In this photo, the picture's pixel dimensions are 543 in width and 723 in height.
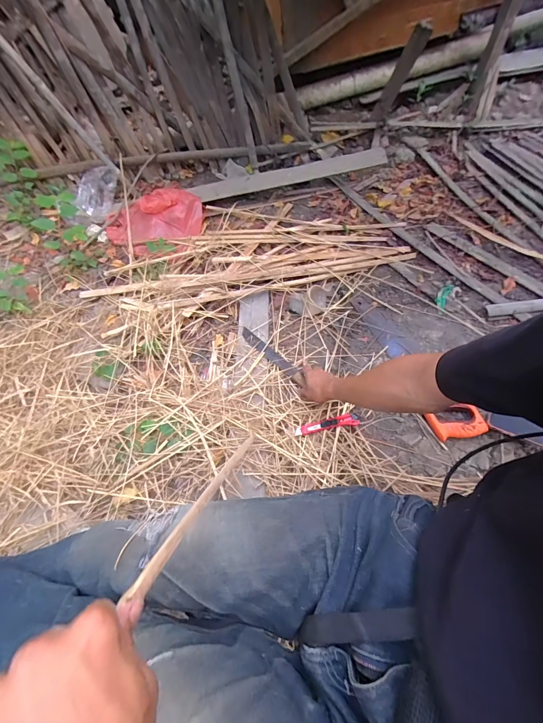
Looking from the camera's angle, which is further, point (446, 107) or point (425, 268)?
point (446, 107)

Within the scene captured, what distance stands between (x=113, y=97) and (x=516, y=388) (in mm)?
1546

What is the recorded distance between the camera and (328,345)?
912mm

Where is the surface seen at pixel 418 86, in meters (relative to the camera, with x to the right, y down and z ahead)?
(0.667, -1.248, 1.421)

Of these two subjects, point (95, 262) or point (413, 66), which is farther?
point (413, 66)

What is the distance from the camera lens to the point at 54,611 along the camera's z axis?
18.20 inches

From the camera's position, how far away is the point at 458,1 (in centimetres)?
122.4

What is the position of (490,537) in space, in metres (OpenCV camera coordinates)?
(0.209, 0.168, 0.299)

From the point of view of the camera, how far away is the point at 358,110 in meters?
1.41

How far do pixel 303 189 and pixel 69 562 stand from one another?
1369mm

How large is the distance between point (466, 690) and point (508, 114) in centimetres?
203.3

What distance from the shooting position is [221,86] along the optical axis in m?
1.11

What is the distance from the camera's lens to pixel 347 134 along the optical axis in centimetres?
138.2

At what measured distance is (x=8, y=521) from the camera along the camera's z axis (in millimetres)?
700

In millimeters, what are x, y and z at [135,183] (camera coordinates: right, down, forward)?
(-584, -765, 1346)

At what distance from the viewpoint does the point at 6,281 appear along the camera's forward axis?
1.05 metres

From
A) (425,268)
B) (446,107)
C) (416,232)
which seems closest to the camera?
(425,268)

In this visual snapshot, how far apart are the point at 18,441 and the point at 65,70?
1.22 m

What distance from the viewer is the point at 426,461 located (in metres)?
0.70

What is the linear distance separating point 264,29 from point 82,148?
822 millimetres

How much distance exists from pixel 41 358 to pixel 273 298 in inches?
27.37

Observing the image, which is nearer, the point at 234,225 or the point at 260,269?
the point at 260,269

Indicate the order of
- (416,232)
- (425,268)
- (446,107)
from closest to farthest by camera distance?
(425,268) < (416,232) < (446,107)
